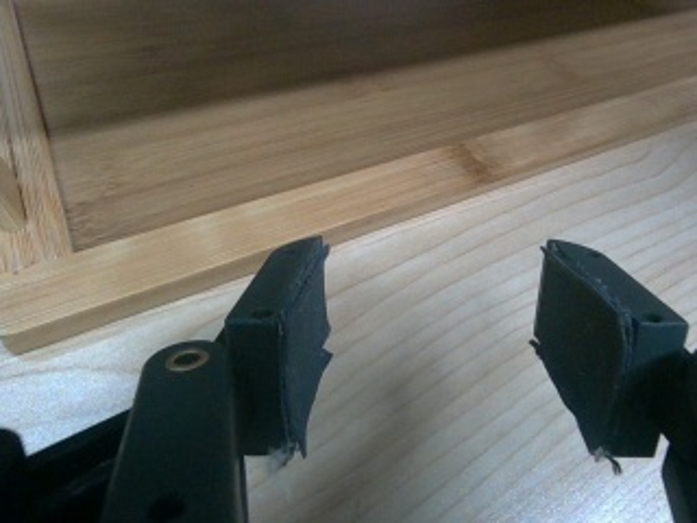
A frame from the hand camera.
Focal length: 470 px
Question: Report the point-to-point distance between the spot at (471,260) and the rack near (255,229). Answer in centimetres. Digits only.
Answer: 7.2

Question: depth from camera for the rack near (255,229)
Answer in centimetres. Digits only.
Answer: 15.0

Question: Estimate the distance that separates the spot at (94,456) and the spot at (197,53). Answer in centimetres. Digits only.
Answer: 18.6

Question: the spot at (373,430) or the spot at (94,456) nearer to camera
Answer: spot at (94,456)

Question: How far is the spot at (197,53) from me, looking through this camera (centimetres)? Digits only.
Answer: 20.9

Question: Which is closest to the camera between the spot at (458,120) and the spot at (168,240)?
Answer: spot at (168,240)

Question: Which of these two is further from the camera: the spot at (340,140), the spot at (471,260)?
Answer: spot at (340,140)

